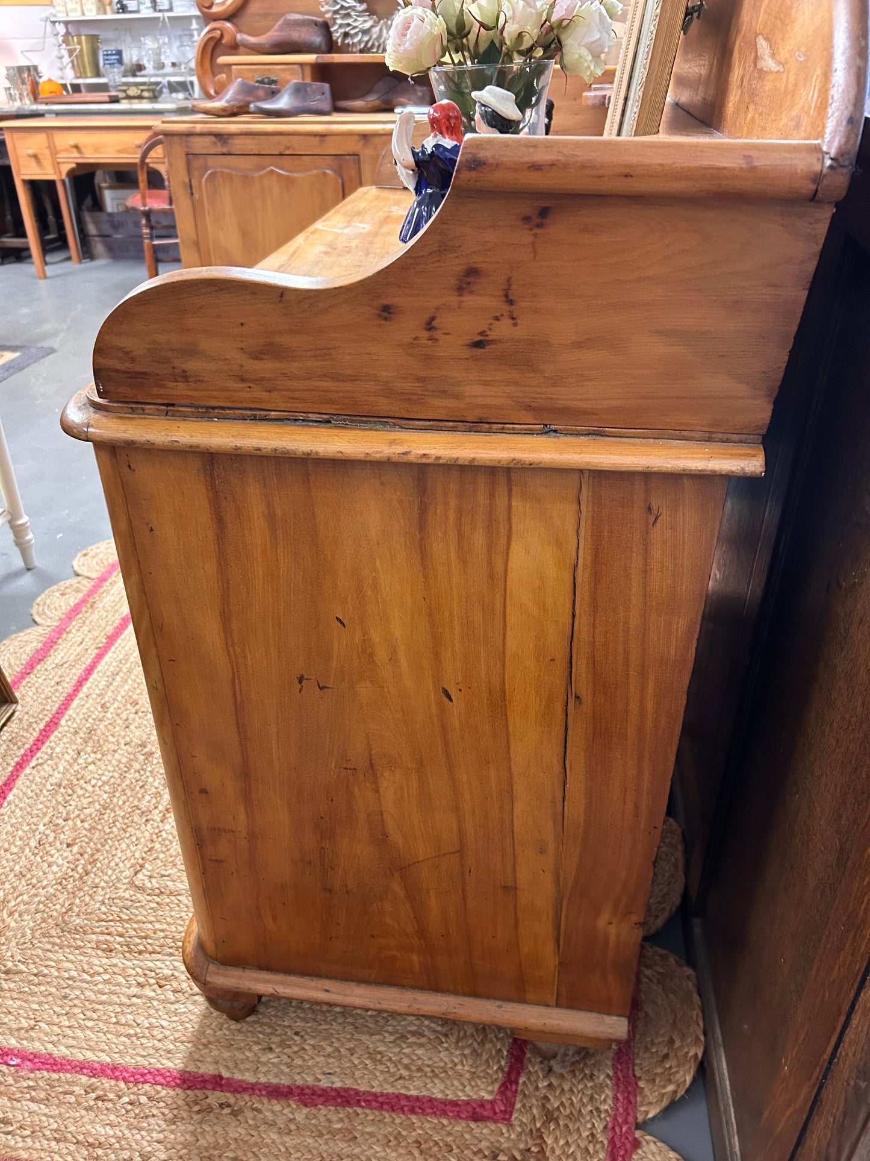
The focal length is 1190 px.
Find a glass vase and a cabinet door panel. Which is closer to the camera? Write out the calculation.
Glass vase: pixel (503, 78), depth ≈ 137.6 cm
Cabinet door panel: pixel (262, 201), depth ≈ 253.2 cm
Compare the depths: 137.6 < 253.2
Closer: glass vase
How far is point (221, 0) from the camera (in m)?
3.044
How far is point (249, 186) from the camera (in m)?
2.517
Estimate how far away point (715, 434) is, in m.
0.971
